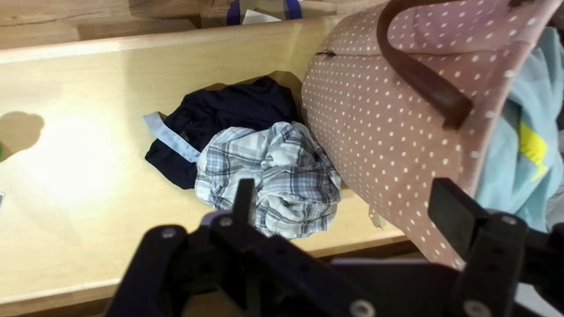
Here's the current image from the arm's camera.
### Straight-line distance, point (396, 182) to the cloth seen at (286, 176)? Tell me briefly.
Straight line: 231mm.

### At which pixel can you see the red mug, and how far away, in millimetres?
This image doesn't seem to have a red mug in it.

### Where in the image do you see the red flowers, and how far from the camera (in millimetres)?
I can't tell, because I don't see any red flowers.

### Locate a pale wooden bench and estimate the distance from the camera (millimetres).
(66, 242), 668mm

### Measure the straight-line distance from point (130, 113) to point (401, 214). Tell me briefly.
535mm or so.

